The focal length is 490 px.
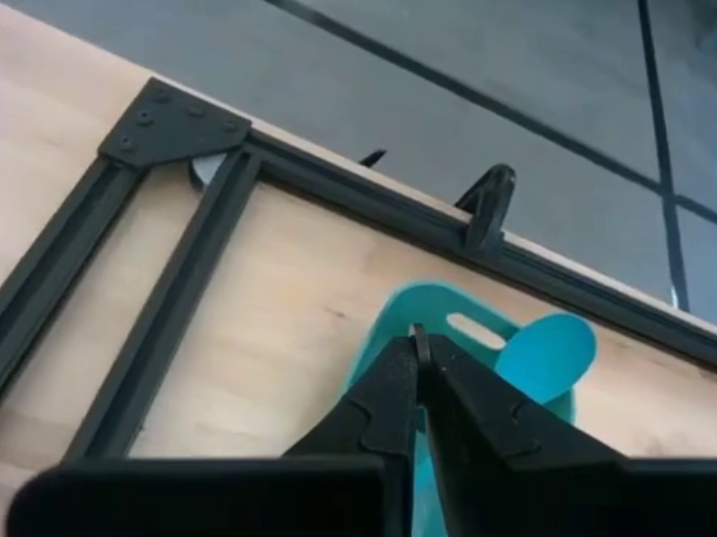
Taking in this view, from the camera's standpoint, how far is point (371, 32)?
187.6cm

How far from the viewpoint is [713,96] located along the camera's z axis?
2649 mm

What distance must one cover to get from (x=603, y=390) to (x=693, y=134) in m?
2.67

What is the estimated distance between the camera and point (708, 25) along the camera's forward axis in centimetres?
308.6

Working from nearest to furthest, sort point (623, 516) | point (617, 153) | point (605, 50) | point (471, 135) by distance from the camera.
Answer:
1. point (623, 516)
2. point (471, 135)
3. point (617, 153)
4. point (605, 50)

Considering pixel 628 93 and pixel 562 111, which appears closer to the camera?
pixel 562 111

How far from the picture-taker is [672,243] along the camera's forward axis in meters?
1.91

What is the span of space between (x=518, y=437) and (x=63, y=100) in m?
0.31

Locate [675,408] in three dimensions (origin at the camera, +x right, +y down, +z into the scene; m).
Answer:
(0.222, 0.098, 0.331)

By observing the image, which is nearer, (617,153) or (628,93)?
(617,153)

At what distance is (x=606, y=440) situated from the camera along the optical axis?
301 mm

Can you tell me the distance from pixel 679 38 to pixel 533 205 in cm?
205.7

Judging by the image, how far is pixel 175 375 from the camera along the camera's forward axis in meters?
0.24

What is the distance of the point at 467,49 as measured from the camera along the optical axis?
204.0 cm

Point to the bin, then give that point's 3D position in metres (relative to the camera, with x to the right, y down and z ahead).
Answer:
[418, 305], at (0.029, 0.018, 0.237)

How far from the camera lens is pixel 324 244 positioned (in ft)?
0.98

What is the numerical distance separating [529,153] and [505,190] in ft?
5.51

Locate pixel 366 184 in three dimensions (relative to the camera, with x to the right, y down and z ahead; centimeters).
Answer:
(0.6, -5.2, 30.5)
